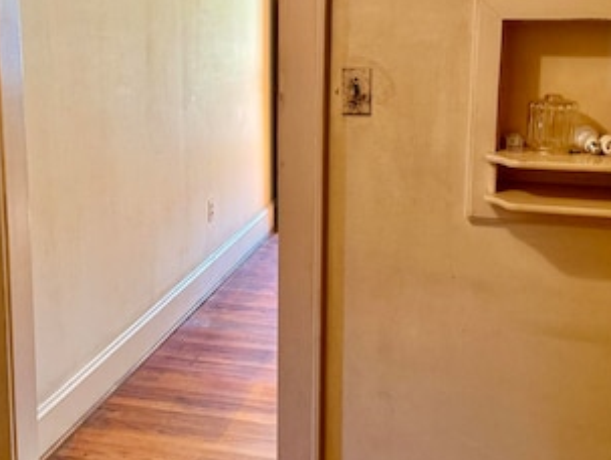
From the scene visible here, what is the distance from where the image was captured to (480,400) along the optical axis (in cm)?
207

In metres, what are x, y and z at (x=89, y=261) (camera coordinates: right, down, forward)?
(-0.80, 0.11, 3.01)

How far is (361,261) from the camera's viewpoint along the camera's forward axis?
205 cm

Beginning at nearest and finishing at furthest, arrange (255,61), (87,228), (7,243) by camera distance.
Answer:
(7,243) → (87,228) → (255,61)

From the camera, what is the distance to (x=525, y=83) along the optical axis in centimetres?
190

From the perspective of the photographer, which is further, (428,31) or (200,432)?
(200,432)

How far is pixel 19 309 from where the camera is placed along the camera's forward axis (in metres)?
2.32

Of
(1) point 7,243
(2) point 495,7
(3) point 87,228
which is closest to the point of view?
(2) point 495,7

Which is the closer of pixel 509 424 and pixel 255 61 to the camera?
pixel 509 424

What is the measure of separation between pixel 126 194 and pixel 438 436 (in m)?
1.70

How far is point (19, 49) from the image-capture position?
2.18 metres

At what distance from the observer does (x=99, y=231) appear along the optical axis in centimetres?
307

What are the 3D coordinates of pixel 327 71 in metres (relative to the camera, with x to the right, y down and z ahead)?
(0.05, -0.38, 1.92)

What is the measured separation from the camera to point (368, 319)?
2.08 m

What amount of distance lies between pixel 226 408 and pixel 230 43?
7.17 feet

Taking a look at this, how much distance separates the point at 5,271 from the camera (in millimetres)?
2227

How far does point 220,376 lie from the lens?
3447mm

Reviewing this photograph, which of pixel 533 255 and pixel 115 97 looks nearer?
pixel 533 255

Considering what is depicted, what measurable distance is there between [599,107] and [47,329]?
6.16 feet

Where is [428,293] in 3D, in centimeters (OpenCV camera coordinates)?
(30, 15, 203)

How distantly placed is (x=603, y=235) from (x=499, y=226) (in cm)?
23

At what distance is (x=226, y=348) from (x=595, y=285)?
2085 mm

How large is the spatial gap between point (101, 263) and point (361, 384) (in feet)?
4.51
